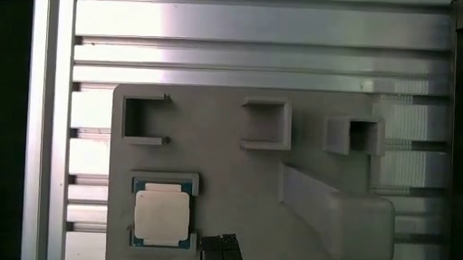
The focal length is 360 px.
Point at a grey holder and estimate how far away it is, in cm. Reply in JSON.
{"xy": [346, 133], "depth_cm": 26.1}
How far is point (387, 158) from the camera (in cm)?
30.6
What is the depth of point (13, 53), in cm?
115.6
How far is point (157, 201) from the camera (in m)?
0.284
